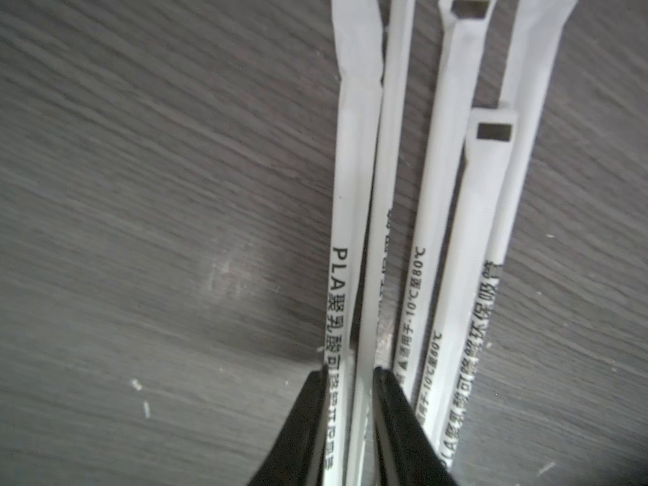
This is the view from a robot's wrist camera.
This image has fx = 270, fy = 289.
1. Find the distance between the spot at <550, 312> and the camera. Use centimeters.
10.3
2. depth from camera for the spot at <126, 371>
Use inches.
4.1
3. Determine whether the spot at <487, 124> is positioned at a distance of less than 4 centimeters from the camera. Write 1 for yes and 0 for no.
0
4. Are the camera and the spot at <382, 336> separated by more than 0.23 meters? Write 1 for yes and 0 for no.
0
